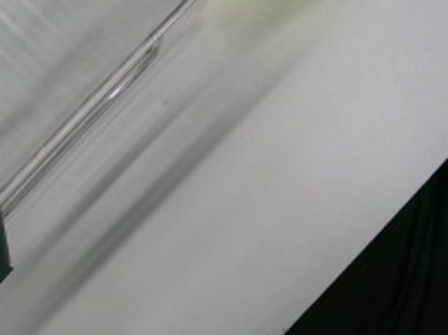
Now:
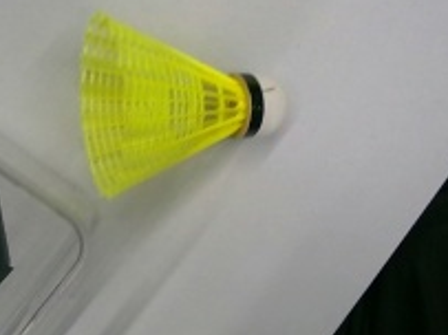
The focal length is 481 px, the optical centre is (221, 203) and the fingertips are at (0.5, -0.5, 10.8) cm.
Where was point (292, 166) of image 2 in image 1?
[400, 1]
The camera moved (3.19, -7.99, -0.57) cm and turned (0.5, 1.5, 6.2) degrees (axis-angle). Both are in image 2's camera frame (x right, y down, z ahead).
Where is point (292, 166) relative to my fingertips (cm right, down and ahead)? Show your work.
Same point in image 1: (400, 1)
Lens distortion: small
With the camera's turn undone = (400, 1) rotated by (-0.5, -1.5, -6.2) degrees = (363, -10)
Disparity in y = -10 − 166 = -176 px
Pixels from centre = -10 − 203 = -213 px
Depth = (focal length × move down − pixels from centre × move ahead) ÷ disparity = (481 × (-7.99) − (-213) × (-0.57)) ÷ (-176) = (-3843.19 − 121.41) ÷ (-176) = -3964.6 ÷ (-176) = 22.5 cm
Right of the camera = (x − centre x) × depth ÷ focal length = (292 − 221) × 22.5 ÷ 481 = 3.3 cm
Down from the camera = (y − centre y) × depth ÷ focal length = (166 − 203) × 22.5 ÷ 481 = -1.7 cm
Offset = (right, down, depth) − fingertips = (3.3, -1.7, 22.5) − (0.5, -0.5, 10.8) = (2.8, -1.2, 11.7) cm
Between the fingers? no
